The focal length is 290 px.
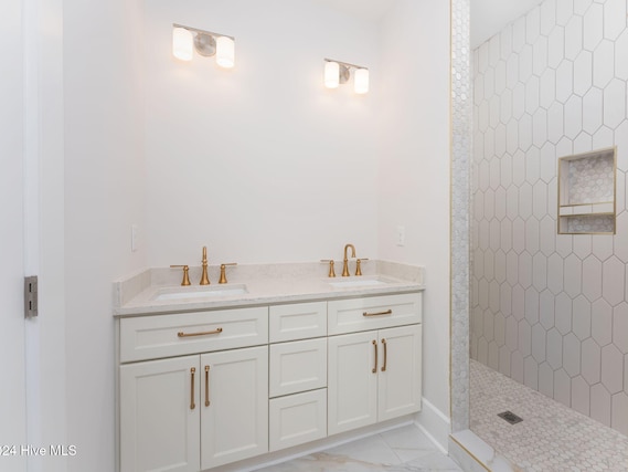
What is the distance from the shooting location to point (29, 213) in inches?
28.2

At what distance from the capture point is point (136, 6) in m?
1.57

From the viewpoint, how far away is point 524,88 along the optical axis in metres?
2.04

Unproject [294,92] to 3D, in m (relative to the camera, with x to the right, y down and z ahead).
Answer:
(-0.13, -0.99, 2.01)

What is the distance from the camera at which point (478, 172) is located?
97.0 inches

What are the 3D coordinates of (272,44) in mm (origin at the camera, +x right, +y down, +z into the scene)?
(-274, -1276, 1954)

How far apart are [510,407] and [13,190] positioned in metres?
2.57

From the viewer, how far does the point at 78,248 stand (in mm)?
922

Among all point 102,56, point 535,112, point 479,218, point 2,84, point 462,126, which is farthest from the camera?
point 479,218

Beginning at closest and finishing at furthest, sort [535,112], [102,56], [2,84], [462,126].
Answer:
[2,84] < [102,56] < [462,126] < [535,112]

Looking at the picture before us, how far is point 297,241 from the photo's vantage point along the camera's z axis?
2.04m

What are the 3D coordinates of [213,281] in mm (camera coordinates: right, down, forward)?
(-615, 281, 1827)

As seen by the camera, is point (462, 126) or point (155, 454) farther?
point (462, 126)

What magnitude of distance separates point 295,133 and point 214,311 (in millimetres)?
1293

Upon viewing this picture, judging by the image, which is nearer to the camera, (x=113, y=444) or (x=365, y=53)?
(x=113, y=444)

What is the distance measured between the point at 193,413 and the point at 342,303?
0.84 meters

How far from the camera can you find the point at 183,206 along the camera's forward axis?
1.80 m

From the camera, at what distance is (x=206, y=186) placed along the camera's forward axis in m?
1.84

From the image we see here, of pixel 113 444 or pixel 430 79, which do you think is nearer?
pixel 113 444

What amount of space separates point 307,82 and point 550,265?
211cm

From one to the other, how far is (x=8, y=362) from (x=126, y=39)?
140 centimetres

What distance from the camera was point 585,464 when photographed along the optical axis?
4.33 ft

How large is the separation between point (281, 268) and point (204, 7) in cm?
169
